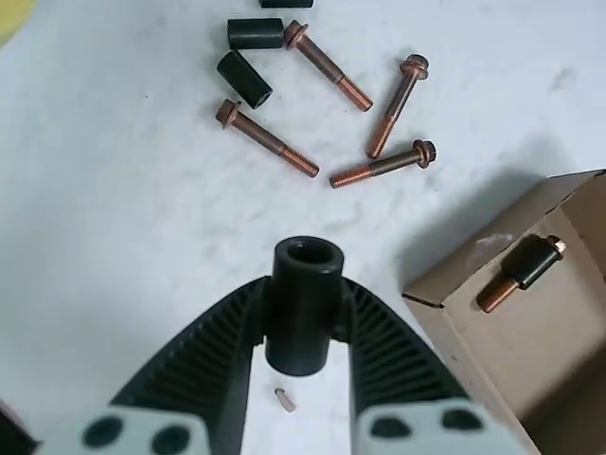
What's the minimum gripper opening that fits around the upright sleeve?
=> 2.5 cm
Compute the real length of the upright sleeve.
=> 4.1 cm
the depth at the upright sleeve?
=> 11.8 cm
